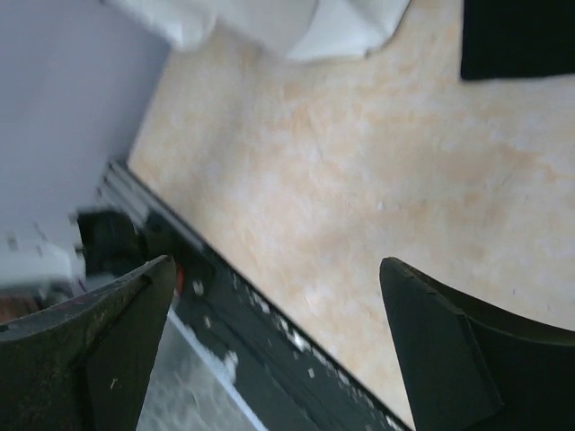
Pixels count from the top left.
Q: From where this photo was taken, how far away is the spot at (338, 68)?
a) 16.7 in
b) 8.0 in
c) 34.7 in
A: a
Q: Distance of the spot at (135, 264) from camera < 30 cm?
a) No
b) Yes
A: a
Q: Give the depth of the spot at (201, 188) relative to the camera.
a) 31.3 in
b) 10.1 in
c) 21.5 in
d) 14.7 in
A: c
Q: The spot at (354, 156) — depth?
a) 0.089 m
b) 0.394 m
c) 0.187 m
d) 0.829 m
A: b
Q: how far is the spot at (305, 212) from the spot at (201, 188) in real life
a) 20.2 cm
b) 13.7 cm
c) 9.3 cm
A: a
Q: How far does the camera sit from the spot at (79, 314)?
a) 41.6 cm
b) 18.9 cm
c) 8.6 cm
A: c
